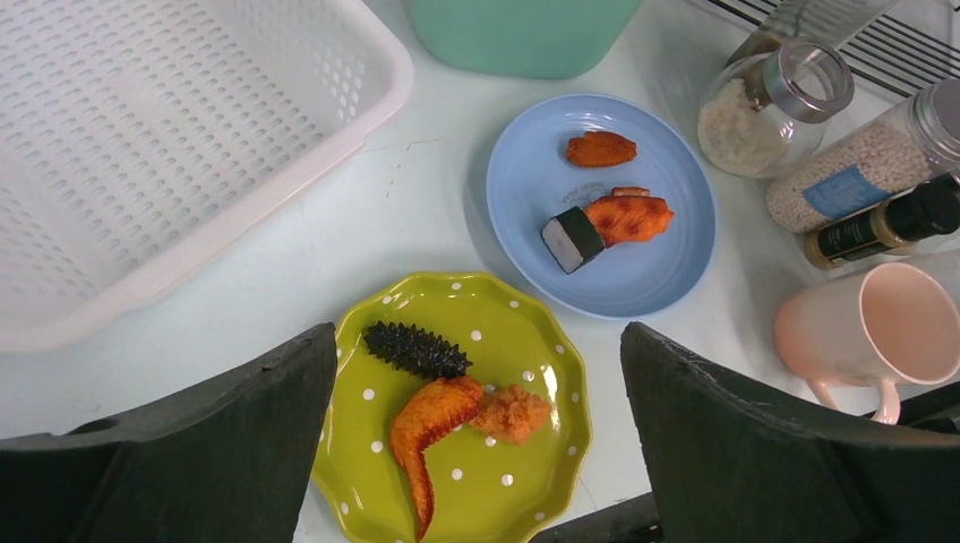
Could you check whether the jar located at (901, 149) is right or left of the gripper in this image?
right
Which way in the image, up or down, should the robot move the green plate located at (505, 483) to put it at the jar located at (901, 149)?
up
If the robot picked up the blue plate located at (637, 276), which horizontal direction would it need to carry it to reach the bottle located at (918, 215)?
right
Horizontal position check: is the green plate located at (505, 483) right or left of the jar located at (901, 149) in the image?
left
Determine whether a 9 centimeters forward translation of the gripper leaves the fingertips short of the point level with the blue plate located at (637, 276).
Yes.
